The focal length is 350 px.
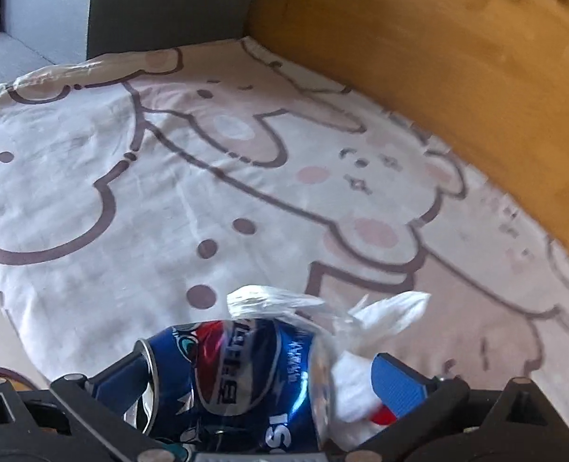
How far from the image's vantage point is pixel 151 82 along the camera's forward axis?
0.462 meters

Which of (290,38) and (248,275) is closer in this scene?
(248,275)

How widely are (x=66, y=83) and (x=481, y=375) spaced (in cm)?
60.0

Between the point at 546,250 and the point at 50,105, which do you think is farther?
the point at 546,250

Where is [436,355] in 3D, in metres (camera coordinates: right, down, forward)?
(0.126, 0.097, 0.254)

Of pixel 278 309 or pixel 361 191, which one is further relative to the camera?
pixel 361 191

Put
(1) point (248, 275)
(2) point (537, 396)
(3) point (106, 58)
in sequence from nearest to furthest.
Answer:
(2) point (537, 396) < (1) point (248, 275) < (3) point (106, 58)

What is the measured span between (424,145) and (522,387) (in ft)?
1.702

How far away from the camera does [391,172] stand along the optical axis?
44.8 cm

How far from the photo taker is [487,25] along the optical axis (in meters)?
0.412

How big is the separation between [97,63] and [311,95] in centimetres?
35.4

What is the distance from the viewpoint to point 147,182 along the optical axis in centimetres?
30.2

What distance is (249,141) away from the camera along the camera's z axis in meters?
0.403

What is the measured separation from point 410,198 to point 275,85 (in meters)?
0.307

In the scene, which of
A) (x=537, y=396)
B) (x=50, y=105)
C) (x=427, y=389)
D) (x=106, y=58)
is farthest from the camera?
(x=106, y=58)

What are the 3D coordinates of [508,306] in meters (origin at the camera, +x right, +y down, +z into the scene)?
(0.253, 0.075, 0.329)

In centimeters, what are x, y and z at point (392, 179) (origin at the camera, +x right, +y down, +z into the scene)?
(13.9, -6.9, 43.6)

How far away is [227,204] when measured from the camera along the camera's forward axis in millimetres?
309

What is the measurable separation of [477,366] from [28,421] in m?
0.313

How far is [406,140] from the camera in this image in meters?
0.532

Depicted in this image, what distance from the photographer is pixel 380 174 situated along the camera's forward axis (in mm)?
436

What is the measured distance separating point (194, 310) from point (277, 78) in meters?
0.507

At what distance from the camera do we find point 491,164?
0.510 metres
